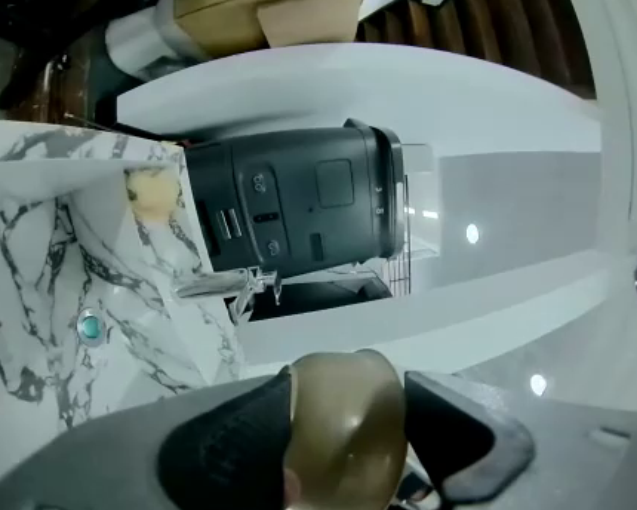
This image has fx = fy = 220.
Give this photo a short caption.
Gripper beside a marble-patterned sink
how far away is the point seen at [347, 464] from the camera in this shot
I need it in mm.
84 millimetres.
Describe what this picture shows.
A wide-angle view looks past a gripper with black fingertips toward a white counter with a dark boxy appliance, next to a marble-patterned sink with a metal faucet.
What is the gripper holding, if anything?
It is holding a shiny, rounded, gold-brown object between its fingers.
